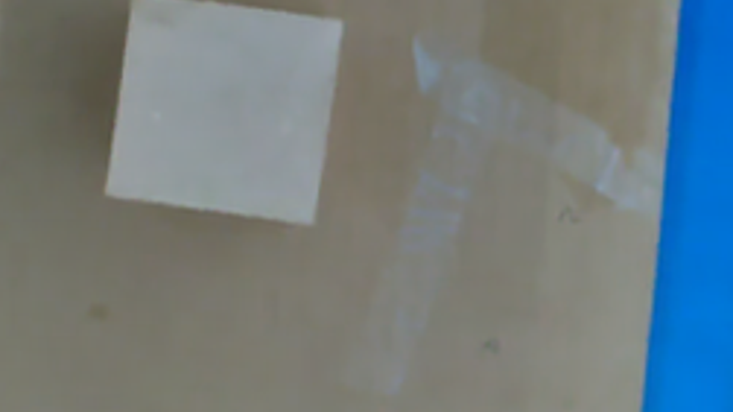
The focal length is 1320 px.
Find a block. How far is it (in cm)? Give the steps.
Pixel: (229, 68)
Endpoints: (122, 94), (327, 123)
Apparent span = √((327 − 122)² + (123 − 94)²) = 207 px
Physical span ≈ 5.8 cm
Depth = focal length × physical span ÷ apparent span = 1320 × 5.8 ÷ 207 = 37.0 cm
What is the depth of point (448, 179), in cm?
43.5
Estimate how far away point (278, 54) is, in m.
0.369
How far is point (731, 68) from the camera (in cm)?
44.1
